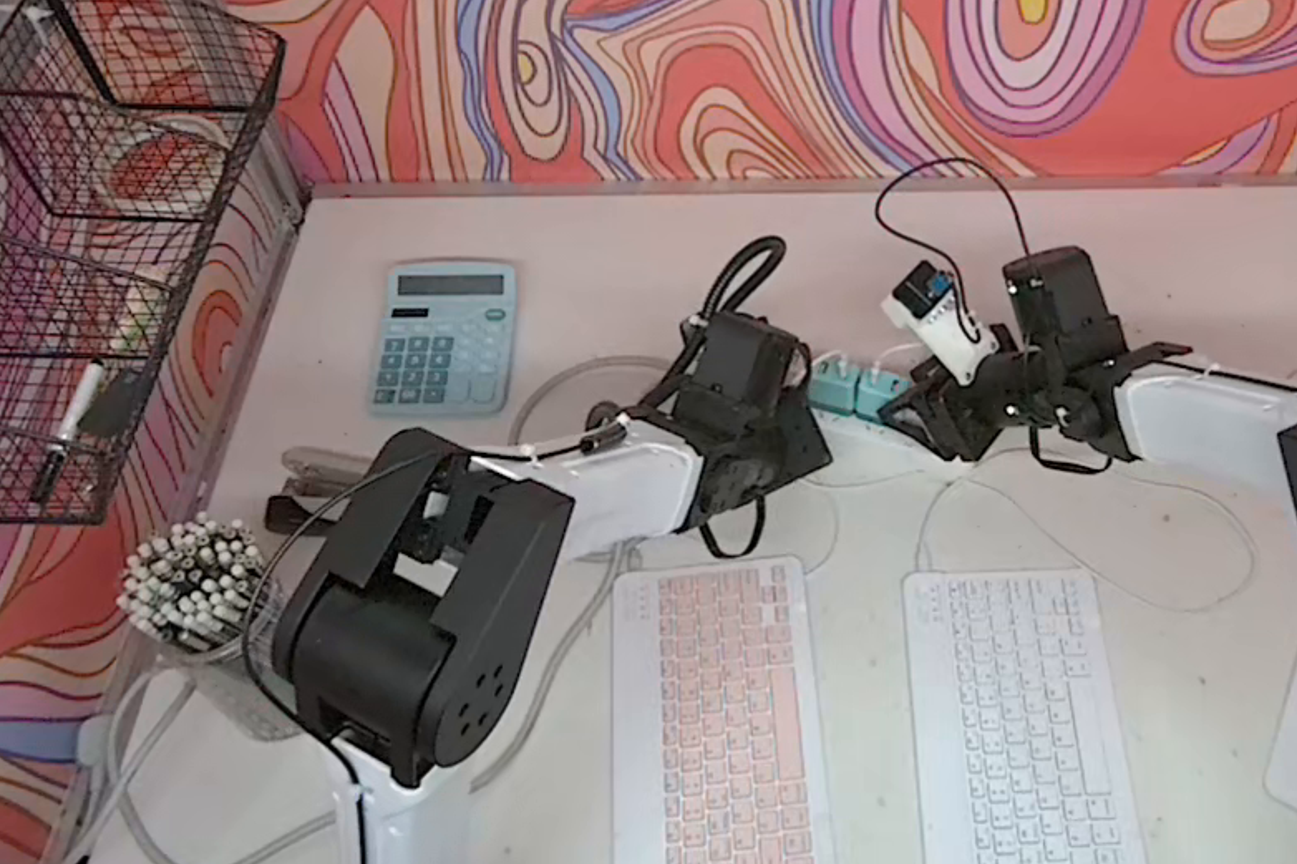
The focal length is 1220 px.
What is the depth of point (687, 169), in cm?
126.1
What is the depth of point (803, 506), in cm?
99.0
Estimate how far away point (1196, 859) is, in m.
0.833
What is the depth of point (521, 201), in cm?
125.3
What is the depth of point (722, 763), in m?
0.865
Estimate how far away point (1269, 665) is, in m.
0.913
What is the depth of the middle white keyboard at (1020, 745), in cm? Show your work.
Actual size ≈ 15.3 cm
Opposite edges: (916, 755), (1125, 735)
Apparent size = sqrt((1125 - 916)^2 + (755 - 735)^2) = 210 px
Depth = focal length * actual size / apparent size = 1220 * 15.3 / 210 = 88.9 cm
